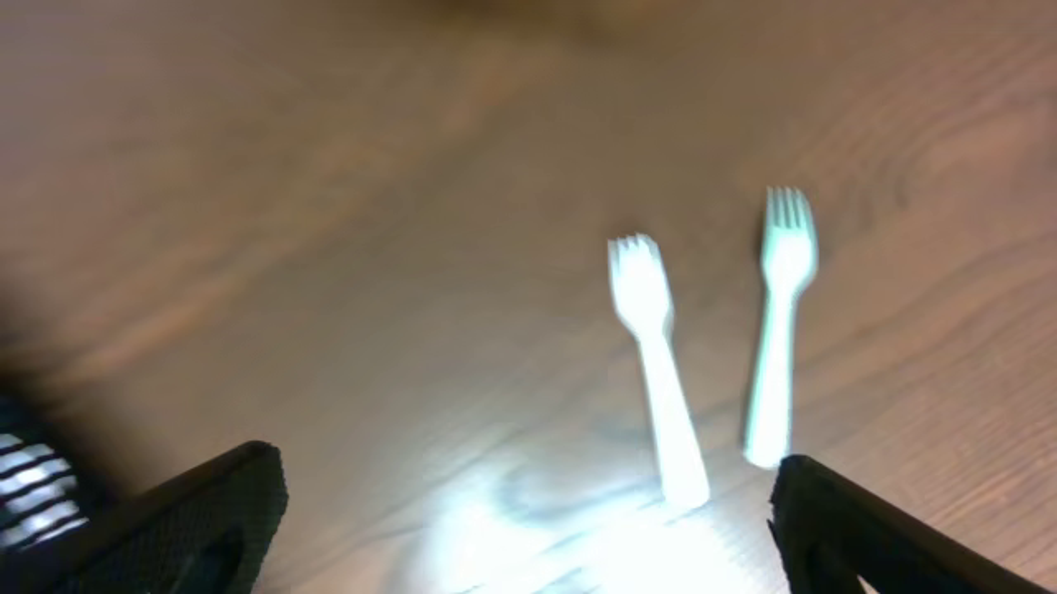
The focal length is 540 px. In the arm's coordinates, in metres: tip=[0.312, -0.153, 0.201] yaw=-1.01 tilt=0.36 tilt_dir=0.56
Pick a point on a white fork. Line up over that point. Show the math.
White fork: pixel (636, 274)
Where the gripper would land: (525, 331)
Error right in the picture ≈ 0.062 m
Error up in the picture ≈ 0.033 m
Picture right, in the arm's axes = (cos(yaw), sin(yaw)) = (cos(-1.01), sin(-1.01)) = (0.532, -0.847)
Picture up, in the arm's axes = (-sin(yaw), cos(yaw)) = (0.847, 0.532)
Move = error right × picture right + error up × picture up = 0.062 × (0.532, -0.847) + 0.033 × (0.847, 0.532) = (0.061, -0.035) m
Goal = tip + move = (0.312, -0.153) + (0.061, -0.035) = (0.373, -0.188) m
Length of the move = √(0.061² + (-0.035)²) = 0.070 m
Already lined up (within 0.02 m)? 0.070 ≥ 0.02, so no
